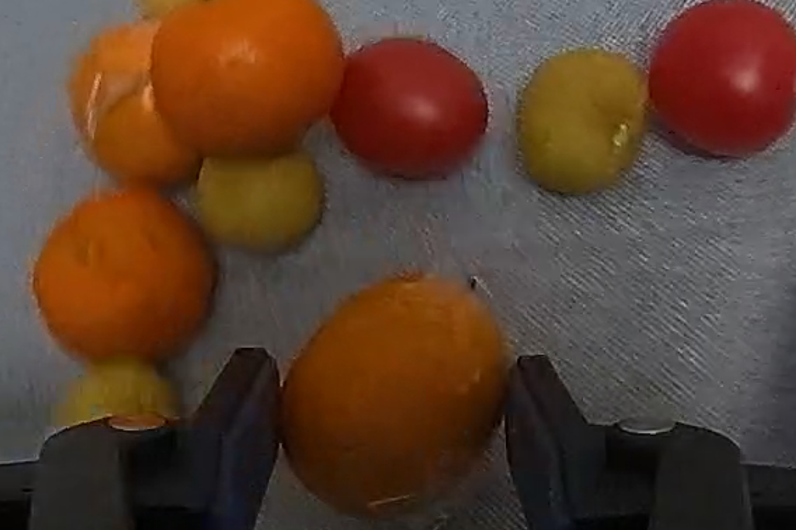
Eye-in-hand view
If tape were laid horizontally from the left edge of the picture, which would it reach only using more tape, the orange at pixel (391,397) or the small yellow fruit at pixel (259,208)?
The orange
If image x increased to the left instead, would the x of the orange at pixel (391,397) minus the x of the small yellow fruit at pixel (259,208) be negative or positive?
Negative
